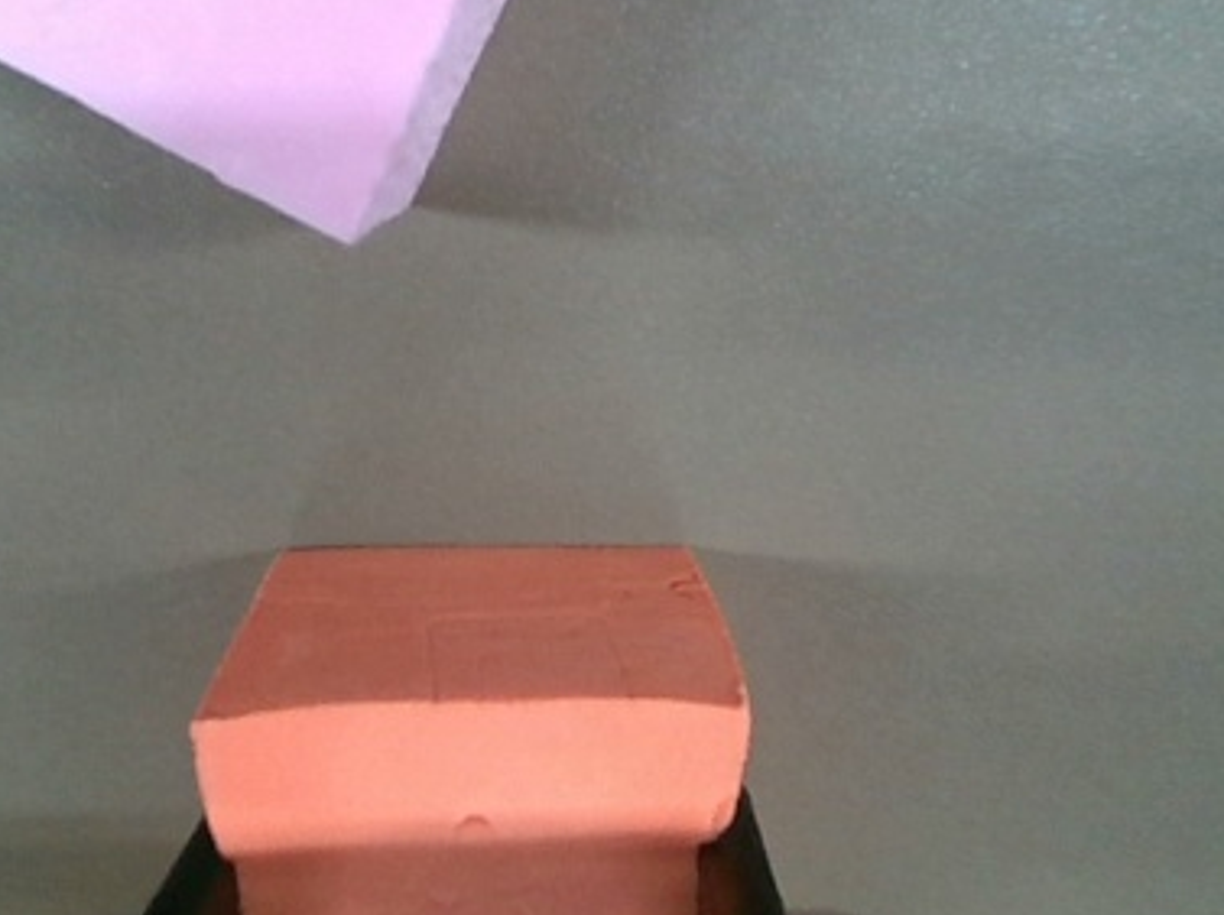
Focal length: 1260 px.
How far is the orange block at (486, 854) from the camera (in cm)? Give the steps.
True span: about 5.2 cm
Edges: (228, 854), (693, 854)
Span in pixels = 693 - 228 = 465 px
Depth = focal length * true span / span in pixels = 1260 * 5.2 / 465 = 14.1 cm
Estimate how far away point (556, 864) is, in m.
0.14
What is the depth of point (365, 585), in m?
0.17
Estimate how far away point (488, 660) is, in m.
0.15
